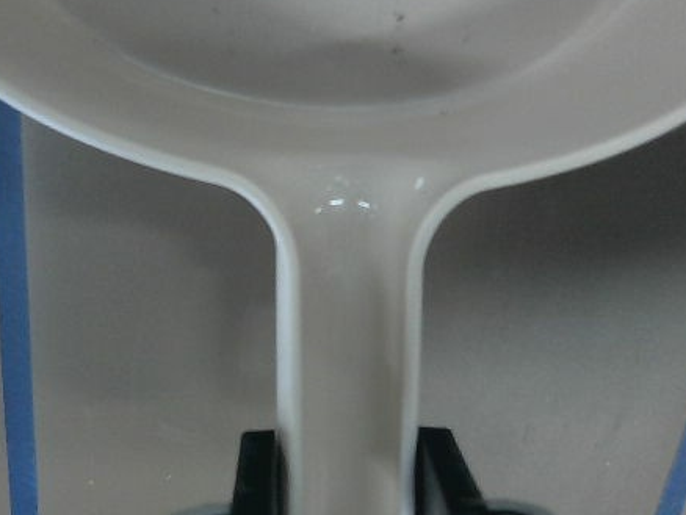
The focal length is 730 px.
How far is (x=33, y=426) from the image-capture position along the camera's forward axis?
0.806 ft

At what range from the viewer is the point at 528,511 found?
11.5 cm

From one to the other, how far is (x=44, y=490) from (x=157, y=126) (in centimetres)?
15.6

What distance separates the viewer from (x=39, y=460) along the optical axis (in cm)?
25.0

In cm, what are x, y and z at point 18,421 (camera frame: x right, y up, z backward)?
(-11.2, -5.7, -24.5)

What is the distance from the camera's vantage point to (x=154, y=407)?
0.247m

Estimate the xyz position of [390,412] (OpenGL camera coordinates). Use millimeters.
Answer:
(11, -35, -167)

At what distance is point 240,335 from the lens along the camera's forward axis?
0.241 metres

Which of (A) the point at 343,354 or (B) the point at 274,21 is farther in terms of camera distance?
(B) the point at 274,21

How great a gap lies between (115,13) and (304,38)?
0.052 meters

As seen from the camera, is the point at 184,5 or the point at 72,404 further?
the point at 72,404

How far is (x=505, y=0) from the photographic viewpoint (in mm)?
209

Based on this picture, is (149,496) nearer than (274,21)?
No

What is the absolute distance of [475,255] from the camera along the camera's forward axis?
0.239 meters

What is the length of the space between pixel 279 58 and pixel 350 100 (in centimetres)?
2.3

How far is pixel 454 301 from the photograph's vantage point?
0.244 metres

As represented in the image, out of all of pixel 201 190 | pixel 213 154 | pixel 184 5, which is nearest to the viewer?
pixel 213 154

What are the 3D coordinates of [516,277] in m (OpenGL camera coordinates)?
(0.056, -0.007, -0.243)

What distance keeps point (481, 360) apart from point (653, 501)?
9.4 centimetres

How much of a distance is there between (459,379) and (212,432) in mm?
88

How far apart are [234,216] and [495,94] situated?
8.5 cm

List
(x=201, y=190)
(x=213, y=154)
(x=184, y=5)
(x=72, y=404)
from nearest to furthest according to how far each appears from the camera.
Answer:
(x=213, y=154) < (x=184, y=5) < (x=201, y=190) < (x=72, y=404)

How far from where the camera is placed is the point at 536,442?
10.47 inches
